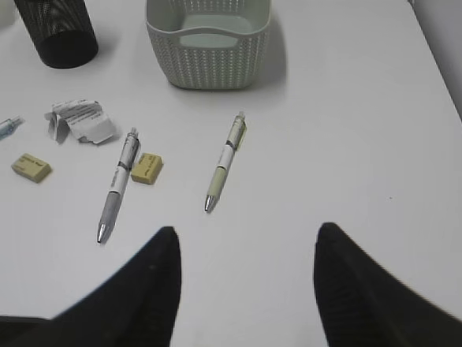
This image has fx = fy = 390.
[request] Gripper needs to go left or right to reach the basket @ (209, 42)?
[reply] My answer: left.
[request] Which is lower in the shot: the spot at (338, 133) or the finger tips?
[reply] In the shot, the finger tips appear lower than the spot at (338, 133).
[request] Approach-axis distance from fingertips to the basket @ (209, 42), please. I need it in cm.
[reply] Around 38.8 cm forward.
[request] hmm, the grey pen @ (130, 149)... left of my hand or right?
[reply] Going by the photo, left.
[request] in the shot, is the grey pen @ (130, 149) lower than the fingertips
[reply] No.
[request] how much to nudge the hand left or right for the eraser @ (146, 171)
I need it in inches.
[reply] That's 4.1 in to the left.
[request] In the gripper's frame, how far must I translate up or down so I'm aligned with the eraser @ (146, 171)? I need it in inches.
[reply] In the gripper's own frame, the vertical correction needed to align with the eraser @ (146, 171) is 3.6 in down.
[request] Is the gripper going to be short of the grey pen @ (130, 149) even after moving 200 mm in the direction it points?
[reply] Yes
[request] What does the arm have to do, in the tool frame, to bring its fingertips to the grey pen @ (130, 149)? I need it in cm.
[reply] Go 12.6 cm to the left, 7.7 cm down and 30.2 cm forward.
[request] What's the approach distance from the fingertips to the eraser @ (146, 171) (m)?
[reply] Roughly 0.272 m.
